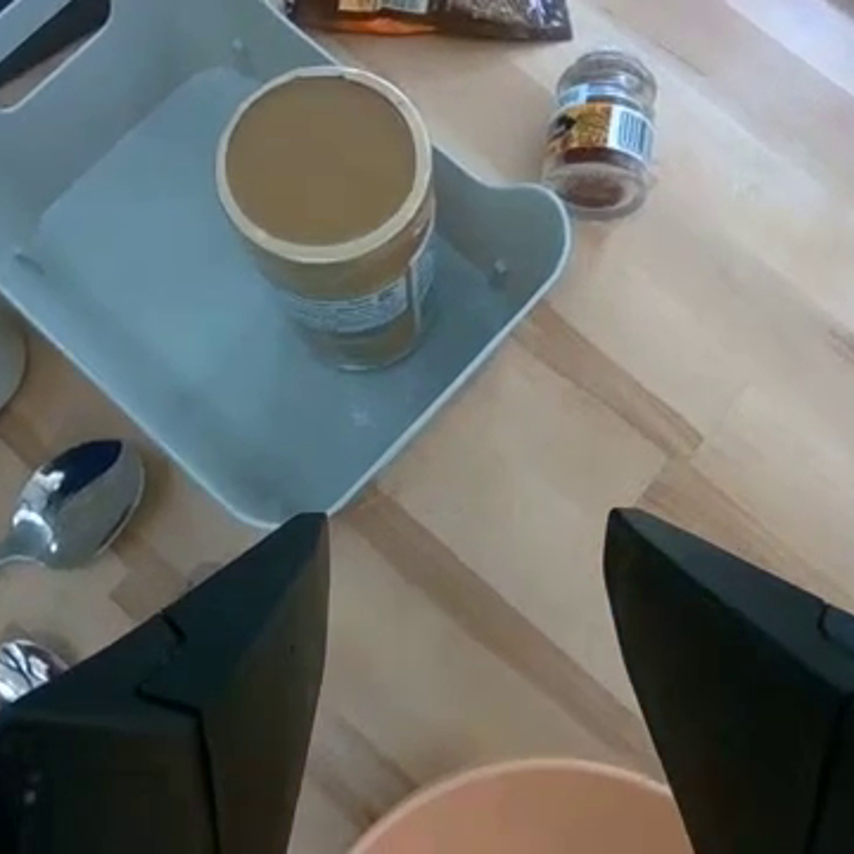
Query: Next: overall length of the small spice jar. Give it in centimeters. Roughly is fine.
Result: 6
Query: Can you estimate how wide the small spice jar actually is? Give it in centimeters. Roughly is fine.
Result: 4
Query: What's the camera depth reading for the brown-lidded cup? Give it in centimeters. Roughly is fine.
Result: 20
